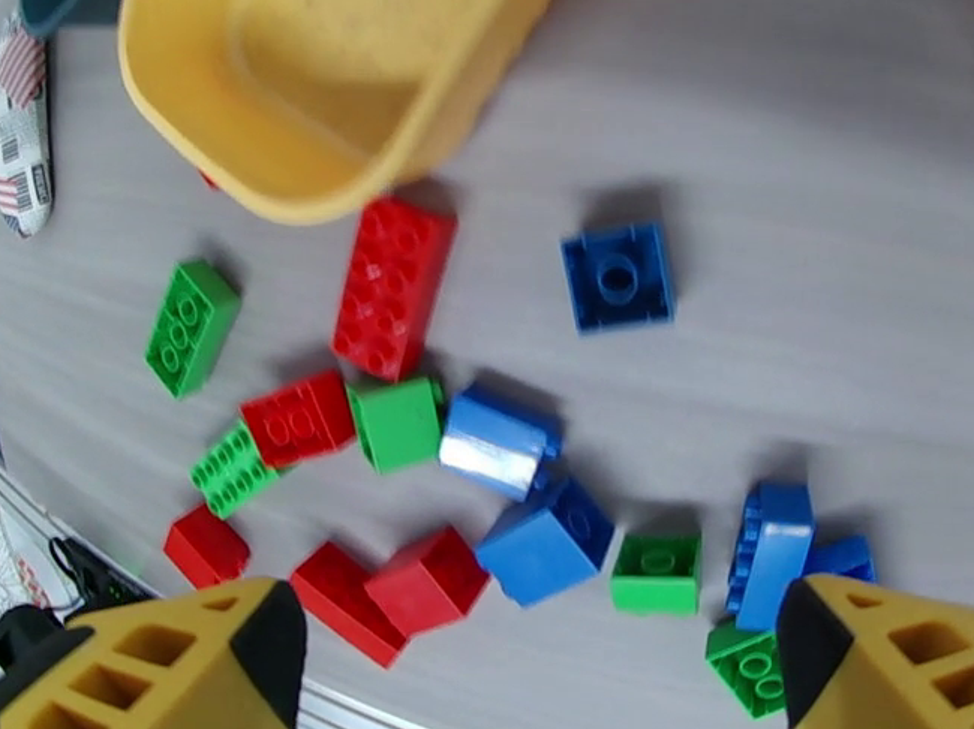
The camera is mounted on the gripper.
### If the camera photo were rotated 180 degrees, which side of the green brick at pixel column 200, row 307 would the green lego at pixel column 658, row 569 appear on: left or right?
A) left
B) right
A) left

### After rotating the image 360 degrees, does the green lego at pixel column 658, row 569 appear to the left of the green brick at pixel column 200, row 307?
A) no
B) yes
A) no

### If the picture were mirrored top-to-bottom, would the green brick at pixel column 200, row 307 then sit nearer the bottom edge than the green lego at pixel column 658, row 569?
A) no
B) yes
B) yes

